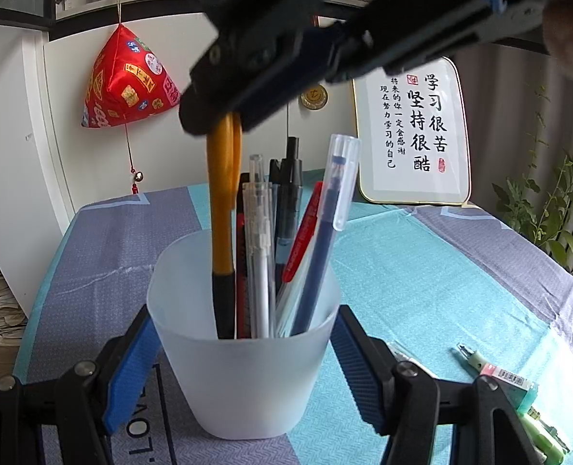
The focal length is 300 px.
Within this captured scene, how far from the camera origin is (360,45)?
0.081m

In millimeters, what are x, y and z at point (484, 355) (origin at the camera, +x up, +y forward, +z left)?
(-93, 176, -157)

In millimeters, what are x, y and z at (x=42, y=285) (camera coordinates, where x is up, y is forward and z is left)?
(-52, 211, 235)

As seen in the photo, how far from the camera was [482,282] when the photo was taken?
0.251 meters

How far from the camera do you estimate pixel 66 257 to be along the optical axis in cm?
25.4

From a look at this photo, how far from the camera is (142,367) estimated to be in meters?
0.086

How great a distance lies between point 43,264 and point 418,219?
0.762 metres

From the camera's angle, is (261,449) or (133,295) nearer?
(261,449)

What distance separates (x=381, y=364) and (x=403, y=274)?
19.9cm

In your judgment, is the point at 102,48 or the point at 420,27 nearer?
the point at 420,27

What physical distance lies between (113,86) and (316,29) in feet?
1.315

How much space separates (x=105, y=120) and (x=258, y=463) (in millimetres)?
548

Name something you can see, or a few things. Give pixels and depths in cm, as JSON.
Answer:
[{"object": "framed calligraphy board", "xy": [413, 136], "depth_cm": 38.1}, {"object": "frosted white cup", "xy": [248, 372], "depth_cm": 8.9}]

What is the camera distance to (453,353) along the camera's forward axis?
0.596 feet

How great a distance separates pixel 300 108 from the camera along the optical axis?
0.639 meters

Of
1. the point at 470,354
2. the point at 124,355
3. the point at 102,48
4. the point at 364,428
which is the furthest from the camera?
the point at 102,48

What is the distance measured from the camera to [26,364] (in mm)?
137

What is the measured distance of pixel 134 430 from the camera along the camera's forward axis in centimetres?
12.3
